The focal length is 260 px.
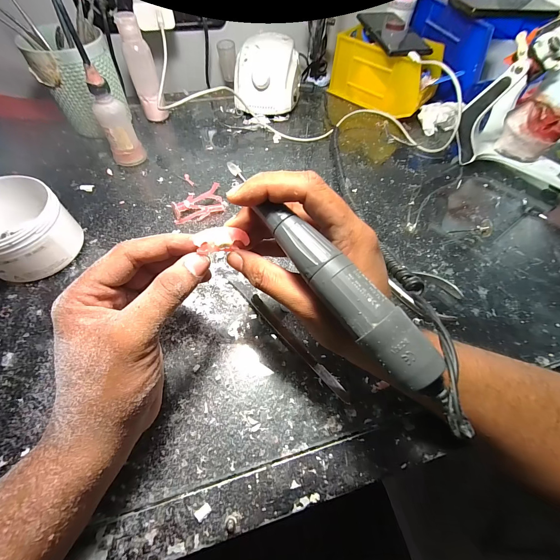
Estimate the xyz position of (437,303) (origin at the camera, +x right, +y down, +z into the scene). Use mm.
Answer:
(170, 26, 284)

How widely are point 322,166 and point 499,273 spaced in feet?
0.879

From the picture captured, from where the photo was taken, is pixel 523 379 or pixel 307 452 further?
pixel 307 452

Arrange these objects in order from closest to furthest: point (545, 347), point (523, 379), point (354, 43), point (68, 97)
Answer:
point (523, 379)
point (545, 347)
point (68, 97)
point (354, 43)

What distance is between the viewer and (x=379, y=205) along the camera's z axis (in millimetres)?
360

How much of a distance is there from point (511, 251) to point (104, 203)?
51.6 centimetres

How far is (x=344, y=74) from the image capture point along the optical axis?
0.479 m

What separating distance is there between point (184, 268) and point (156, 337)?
43 millimetres

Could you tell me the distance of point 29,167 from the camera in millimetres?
365

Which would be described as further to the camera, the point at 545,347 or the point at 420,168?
the point at 420,168

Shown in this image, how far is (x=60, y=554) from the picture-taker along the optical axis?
0.151 m

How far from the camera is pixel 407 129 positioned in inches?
18.27

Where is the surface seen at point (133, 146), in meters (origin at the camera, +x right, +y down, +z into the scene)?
(-0.202, -0.184, 0.365)

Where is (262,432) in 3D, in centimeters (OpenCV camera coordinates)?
(-1.4, 12.3, 21.3)

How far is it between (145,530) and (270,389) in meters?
0.124

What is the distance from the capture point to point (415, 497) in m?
0.832

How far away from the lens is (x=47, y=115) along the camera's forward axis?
468 mm

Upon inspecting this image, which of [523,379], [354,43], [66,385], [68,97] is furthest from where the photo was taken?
[354,43]

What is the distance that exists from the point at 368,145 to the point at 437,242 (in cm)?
20.8

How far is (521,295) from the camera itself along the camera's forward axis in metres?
0.296

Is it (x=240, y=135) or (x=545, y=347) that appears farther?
(x=240, y=135)

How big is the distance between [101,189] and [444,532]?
3.873ft

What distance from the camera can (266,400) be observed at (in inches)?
8.93
